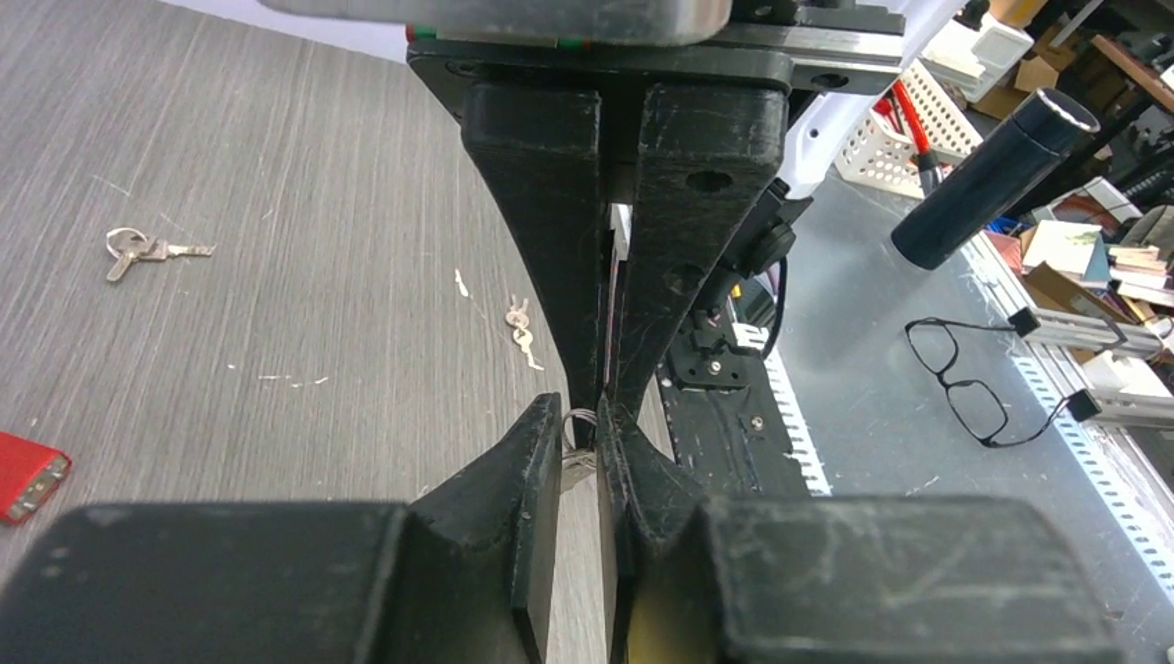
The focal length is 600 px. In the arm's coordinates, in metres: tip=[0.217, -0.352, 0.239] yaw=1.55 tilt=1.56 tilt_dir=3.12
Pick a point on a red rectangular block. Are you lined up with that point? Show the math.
Red rectangular block: at (35, 464)
Where the gripper would land if it went straight down: (574, 407)
Error right in the picture ≈ -0.203 m
Error up in the picture ≈ 0.048 m, ignoring height (the point only appears below the landing spot because of the viewpoint)
Picture right, in the arm's axes = (cos(yaw), sin(yaw)) = (cos(1.55), sin(1.55)) = (0.021, 1.000)
Picture up, in the arm's axes = (-sin(yaw), cos(yaw)) = (-1.000, 0.021)
Move = error right × picture right + error up × picture up = -0.203 × (0.021, 1.000) + 0.048 × (-1.000, 0.021) = (-0.052, -0.202) m
Goal = tip + move = (0.217, -0.352) + (-0.052, -0.202) = (0.165, -0.554) m
Distance to move = √((-0.052)² + (-0.202)²) = 0.209 m
Lined up (within 0.02 m)? 0.209 ≥ 0.02, so no
